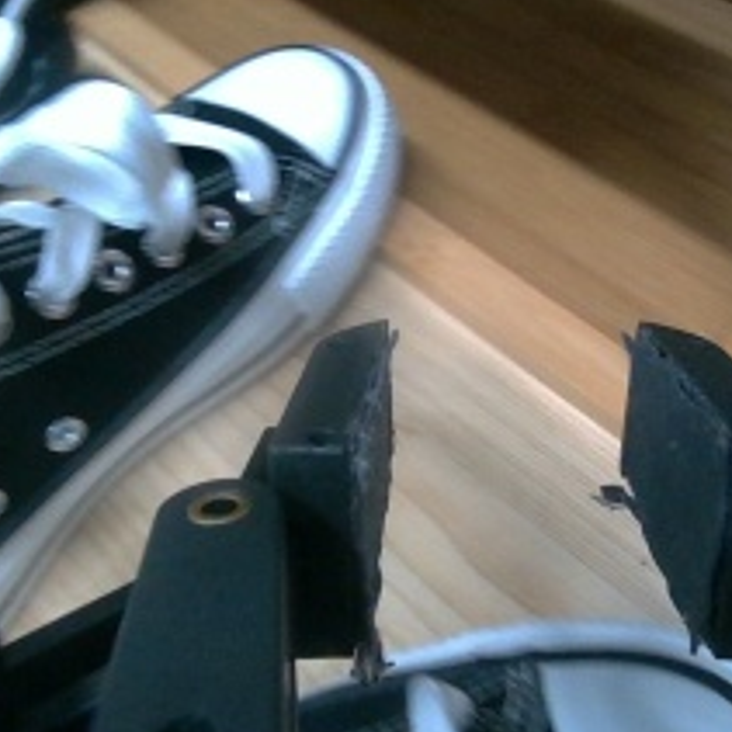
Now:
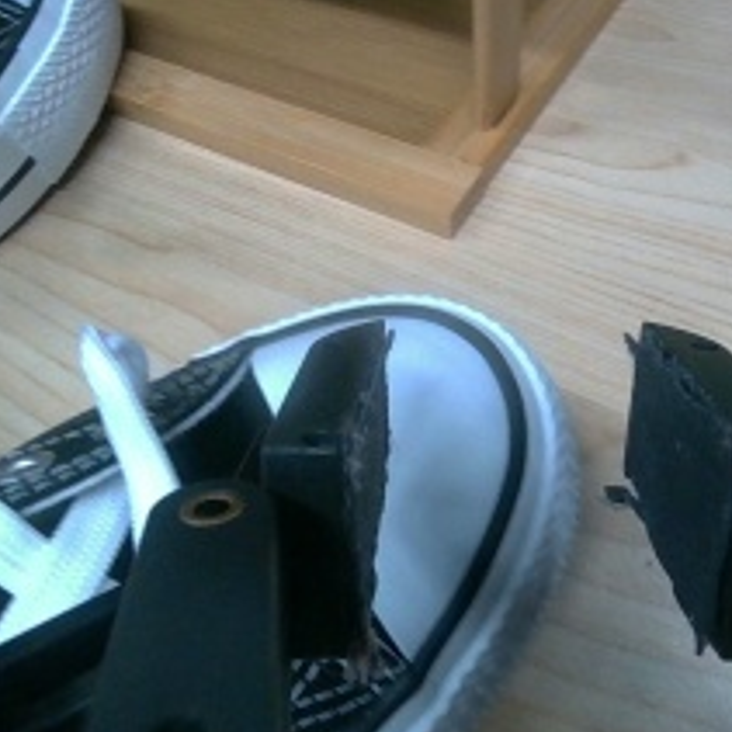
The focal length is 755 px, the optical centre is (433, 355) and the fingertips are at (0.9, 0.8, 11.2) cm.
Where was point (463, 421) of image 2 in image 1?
out of view
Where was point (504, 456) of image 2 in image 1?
out of view
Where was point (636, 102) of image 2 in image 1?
out of view
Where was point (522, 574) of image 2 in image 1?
out of view
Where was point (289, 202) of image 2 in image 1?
[535, 407]
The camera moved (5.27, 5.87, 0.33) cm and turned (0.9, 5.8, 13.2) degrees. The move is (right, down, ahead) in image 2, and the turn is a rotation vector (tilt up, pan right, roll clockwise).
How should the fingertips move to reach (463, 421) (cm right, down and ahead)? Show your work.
Match in image 1: out of view, so can't triangulate
Depth by eye ≈ 12.5 cm
Right of the camera = (x - centre x) · depth / focal length = (463 - 433) · 12.5 / 755 = 0.5 cm
Down from the camera = (y - centre y) · depth / focal length = (421 - 355) · 12.5 / 755 = 1.1 cm
From the fingertips = (right, down, depth) - fingertips = (0.5, 1.1, 12.5) - (0.9, 0.8, 11.2) = (-0.4, 0.3, 1.3) cm
Would closing now pinch that exact spot? maybe
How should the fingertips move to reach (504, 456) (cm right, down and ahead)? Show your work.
Match in image 1: out of view, so can't triangulate
Depth by eye ≈ 12.3 cm
Right of the camera = (x - centre x) · depth / focal length = (504 - 433) · 12.3 / 755 = 1.2 cm
Down from the camera = (y - centre y) · depth / focal length = (456 - 355) · 12.3 / 755 = 1.6 cm
From the fingertips = (right, down, depth) - fingertips = (1.2, 1.6, 12.3) - (0.9, 0.8, 11.2) = (0.3, 0.8, 1.1) cm
Would closing now pinch that exact spot? maybe
